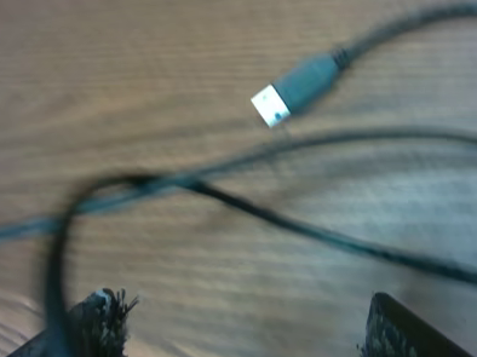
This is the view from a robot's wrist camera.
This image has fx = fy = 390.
[request] Are my fingertips within 3 inches of the silvery plug near (288, 90)? Reply YES or NO.
[reply] NO.
